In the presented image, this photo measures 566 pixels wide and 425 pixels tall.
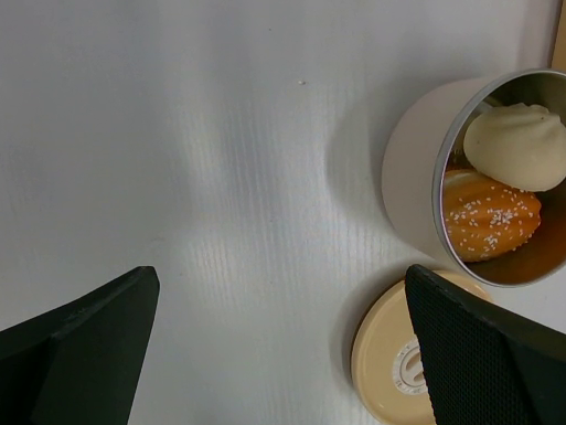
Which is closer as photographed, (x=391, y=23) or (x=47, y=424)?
(x=47, y=424)

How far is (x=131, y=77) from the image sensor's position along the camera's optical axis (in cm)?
21.8

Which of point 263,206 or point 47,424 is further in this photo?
point 263,206

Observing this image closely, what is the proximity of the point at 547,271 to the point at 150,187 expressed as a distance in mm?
226

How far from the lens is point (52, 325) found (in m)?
0.09

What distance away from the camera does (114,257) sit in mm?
232

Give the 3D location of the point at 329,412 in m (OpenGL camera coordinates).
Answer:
(0.032, -0.138, -0.294)

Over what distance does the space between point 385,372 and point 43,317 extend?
242mm

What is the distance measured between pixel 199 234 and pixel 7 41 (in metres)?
0.13

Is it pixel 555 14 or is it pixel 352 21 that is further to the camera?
pixel 555 14

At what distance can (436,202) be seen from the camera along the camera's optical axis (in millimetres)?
213

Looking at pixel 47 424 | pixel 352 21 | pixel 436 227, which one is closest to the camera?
pixel 47 424

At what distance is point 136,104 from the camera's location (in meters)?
0.22

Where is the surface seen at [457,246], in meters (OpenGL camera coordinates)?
(0.098, -0.019, -0.242)

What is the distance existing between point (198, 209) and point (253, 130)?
0.175ft

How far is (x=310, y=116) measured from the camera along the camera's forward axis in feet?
0.82

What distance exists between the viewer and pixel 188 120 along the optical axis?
230mm

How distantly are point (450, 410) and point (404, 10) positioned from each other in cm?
22.3

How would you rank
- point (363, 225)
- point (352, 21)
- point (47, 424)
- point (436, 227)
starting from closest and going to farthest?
1. point (47, 424)
2. point (436, 227)
3. point (352, 21)
4. point (363, 225)

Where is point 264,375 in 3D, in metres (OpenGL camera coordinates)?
(-0.012, -0.105, -0.273)

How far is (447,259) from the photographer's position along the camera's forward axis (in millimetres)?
231

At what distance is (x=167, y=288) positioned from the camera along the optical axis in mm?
244

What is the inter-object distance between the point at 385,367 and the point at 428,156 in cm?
14.8
